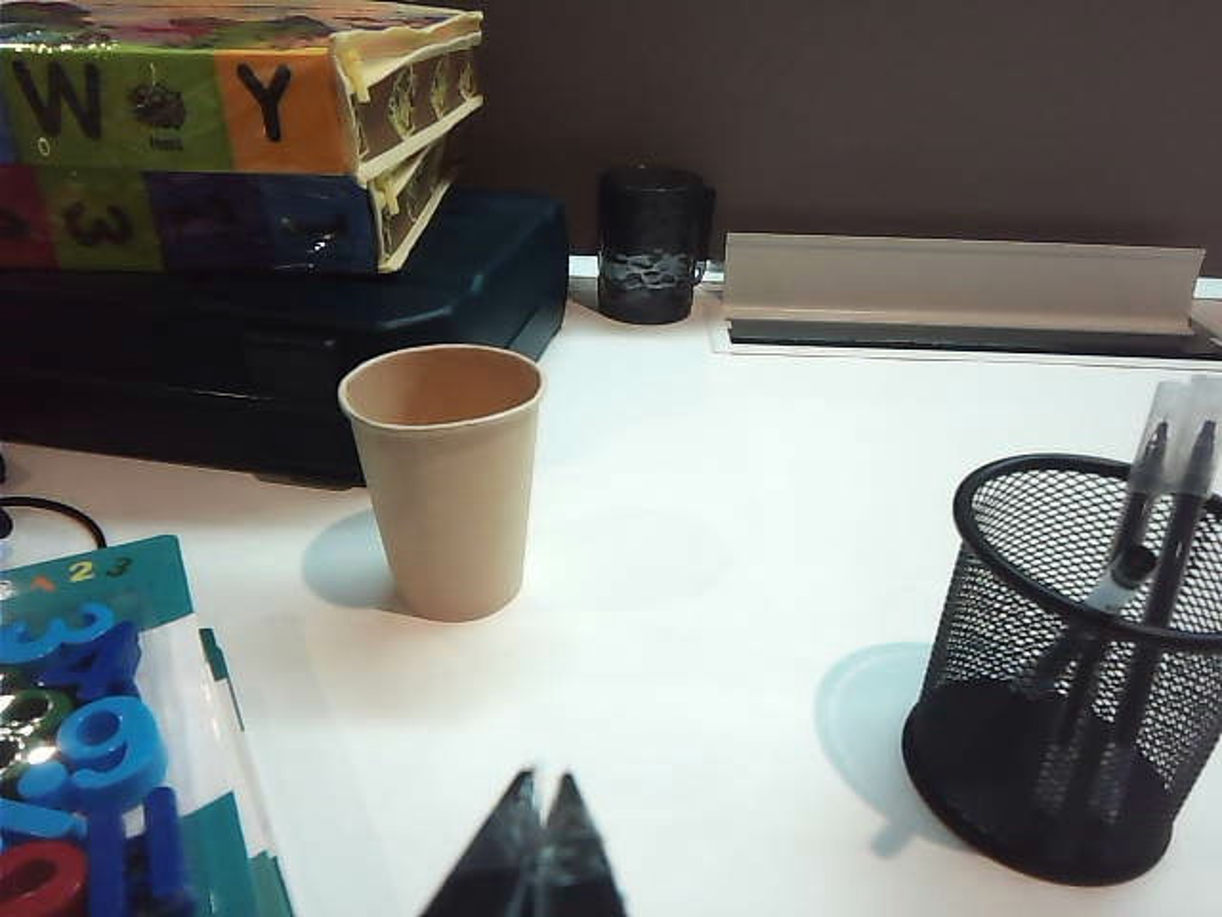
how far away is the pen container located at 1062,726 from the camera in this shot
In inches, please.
I'd say 9.3 inches.
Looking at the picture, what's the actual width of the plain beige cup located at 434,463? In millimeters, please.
Something like 60 millimeters.
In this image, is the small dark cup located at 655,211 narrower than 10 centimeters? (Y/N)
Y
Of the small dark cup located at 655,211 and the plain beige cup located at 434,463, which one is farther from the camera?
The small dark cup is farther.
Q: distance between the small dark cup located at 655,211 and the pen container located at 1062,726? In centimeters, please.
46.2 centimeters
